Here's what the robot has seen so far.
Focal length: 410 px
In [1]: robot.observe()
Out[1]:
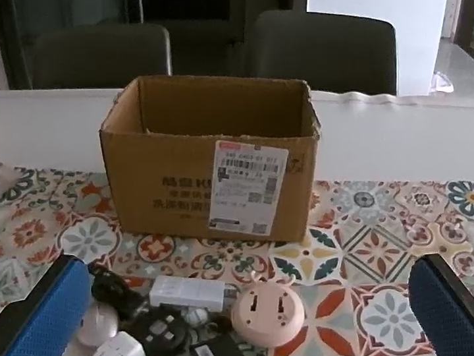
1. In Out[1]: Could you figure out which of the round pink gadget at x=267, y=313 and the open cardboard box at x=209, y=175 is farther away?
The open cardboard box, by depth.
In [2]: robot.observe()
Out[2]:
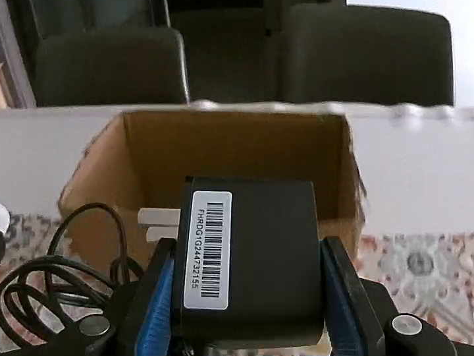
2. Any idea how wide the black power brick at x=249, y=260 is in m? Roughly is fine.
My estimate is 0.04 meters.
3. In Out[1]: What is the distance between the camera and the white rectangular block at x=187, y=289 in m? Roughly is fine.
Close to 0.40 meters.
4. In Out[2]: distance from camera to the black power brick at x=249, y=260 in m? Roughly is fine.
The camera is 0.11 meters from the black power brick at x=249, y=260.
